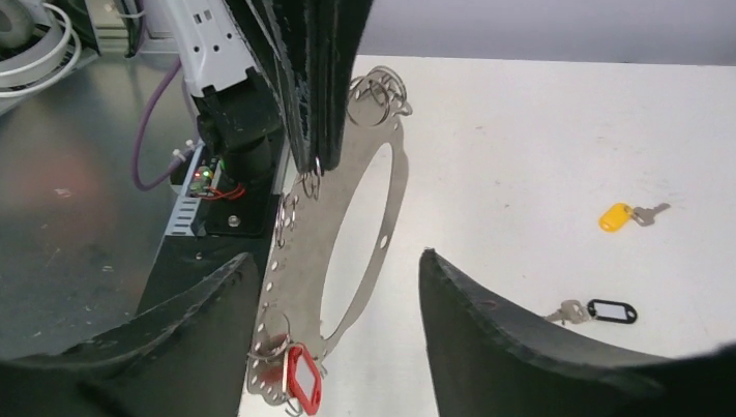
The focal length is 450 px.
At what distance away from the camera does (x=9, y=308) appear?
44.5 cm

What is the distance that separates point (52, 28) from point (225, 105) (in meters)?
0.41

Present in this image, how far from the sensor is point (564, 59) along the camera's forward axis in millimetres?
765

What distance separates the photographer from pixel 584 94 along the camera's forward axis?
26.41 inches

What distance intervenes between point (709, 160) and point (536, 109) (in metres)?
0.22

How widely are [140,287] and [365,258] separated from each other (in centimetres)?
24.6

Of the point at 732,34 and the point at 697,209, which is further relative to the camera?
the point at 732,34

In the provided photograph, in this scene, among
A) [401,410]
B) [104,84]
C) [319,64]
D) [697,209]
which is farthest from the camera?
[104,84]

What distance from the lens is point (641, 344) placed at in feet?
1.47

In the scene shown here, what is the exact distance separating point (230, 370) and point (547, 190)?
0.52 m

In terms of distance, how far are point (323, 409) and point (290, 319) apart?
24.5cm

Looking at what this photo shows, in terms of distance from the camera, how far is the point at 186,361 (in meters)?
0.08

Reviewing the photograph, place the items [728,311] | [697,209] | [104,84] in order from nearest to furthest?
[728,311], [697,209], [104,84]

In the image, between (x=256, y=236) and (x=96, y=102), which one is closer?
(x=256, y=236)

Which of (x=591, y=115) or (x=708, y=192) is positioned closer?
(x=708, y=192)

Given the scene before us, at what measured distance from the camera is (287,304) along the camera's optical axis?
0.630 feet

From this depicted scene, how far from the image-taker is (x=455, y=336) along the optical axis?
0.10m

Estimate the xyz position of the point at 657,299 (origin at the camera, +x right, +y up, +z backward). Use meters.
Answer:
(0.299, -0.094, -0.477)

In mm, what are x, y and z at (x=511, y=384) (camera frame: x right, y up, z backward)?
(22, -27, -69)

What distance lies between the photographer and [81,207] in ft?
1.73

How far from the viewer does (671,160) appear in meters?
0.60

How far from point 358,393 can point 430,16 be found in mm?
577

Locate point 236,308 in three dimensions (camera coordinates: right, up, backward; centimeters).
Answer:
(-3.4, -2.6, -11.5)
